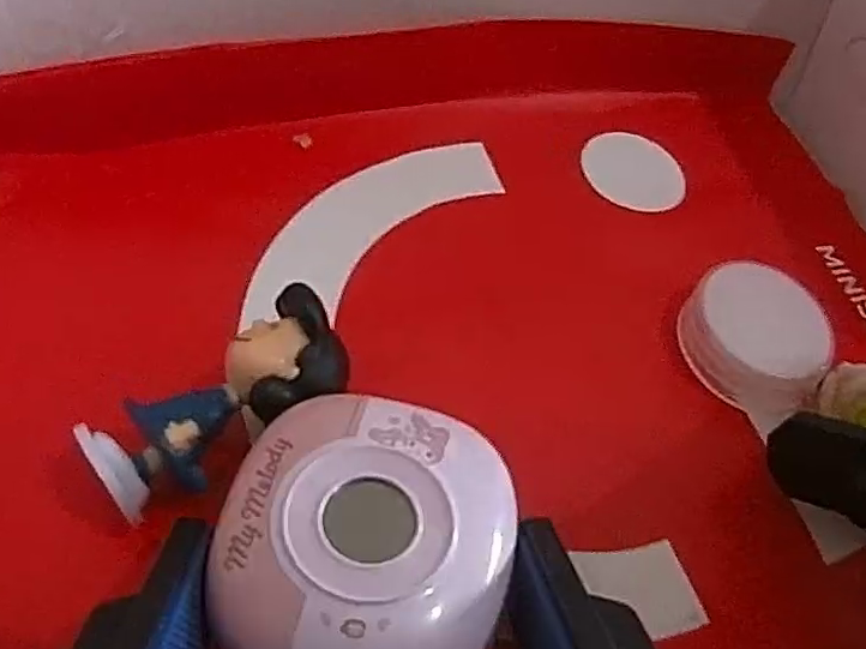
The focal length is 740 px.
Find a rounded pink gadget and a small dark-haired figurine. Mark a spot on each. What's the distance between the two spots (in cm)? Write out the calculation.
Rounded pink gadget: pixel (364, 538), depth ~ 10.4 cm
Small dark-haired figurine: pixel (290, 359), depth ~ 13.0 cm
Gap across the image ~ 2.9 cm
Depth gap = 13.0 - 10.4 = 2.6 cm
Total distance = sqrt(gap across the image**2 + depth gap**2) = sqrt(2.9**2 + 2.6**2) = 3.9 cm
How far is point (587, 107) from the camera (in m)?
0.21
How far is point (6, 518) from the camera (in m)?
0.13
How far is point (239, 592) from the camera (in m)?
0.10
